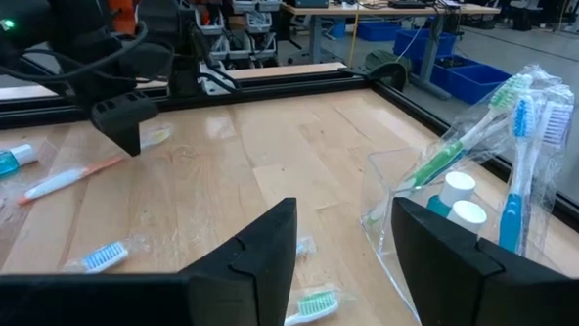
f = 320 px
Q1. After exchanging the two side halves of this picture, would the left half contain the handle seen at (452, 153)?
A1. yes

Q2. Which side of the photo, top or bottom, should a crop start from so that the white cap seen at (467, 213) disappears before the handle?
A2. bottom

